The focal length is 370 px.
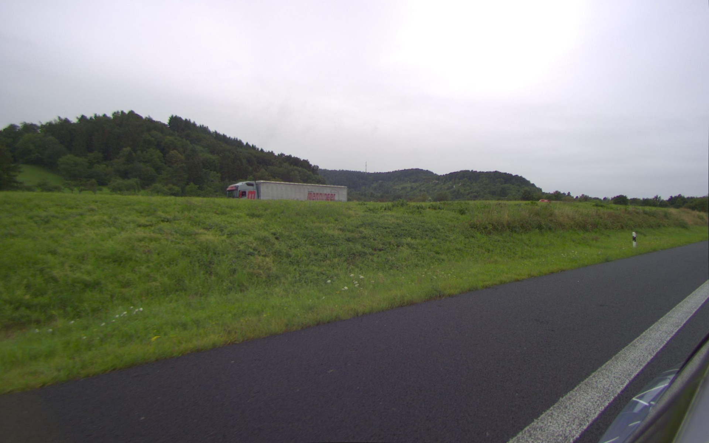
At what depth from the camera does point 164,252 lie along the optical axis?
8255mm

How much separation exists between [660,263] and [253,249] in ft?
44.9

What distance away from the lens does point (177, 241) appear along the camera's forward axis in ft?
30.3

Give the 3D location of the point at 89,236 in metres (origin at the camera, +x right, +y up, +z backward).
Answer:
(-6.05, -0.42, -8.53)

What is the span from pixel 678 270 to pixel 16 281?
16151mm

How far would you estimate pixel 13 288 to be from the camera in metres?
6.11

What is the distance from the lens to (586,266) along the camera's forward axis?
11.8 metres

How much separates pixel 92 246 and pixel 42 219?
342 cm

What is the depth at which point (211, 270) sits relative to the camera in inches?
321

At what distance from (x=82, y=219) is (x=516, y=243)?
54.4 ft

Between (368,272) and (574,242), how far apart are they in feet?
53.9

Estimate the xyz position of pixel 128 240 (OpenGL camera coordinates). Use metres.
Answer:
(-5.13, -0.51, -8.49)

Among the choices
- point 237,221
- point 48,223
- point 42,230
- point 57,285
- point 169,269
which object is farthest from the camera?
point 237,221

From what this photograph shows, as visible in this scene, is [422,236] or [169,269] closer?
[169,269]

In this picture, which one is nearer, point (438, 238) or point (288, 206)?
point (438, 238)

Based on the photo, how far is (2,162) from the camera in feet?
217

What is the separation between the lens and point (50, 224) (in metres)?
9.10

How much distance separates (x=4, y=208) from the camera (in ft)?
33.5

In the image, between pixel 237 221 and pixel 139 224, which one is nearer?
pixel 139 224

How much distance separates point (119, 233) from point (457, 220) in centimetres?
1400

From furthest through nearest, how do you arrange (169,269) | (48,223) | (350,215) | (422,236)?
(350,215), (422,236), (48,223), (169,269)

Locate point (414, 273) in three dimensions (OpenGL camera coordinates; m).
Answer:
(1.75, -1.46, -9.85)

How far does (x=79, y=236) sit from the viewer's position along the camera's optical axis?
838cm
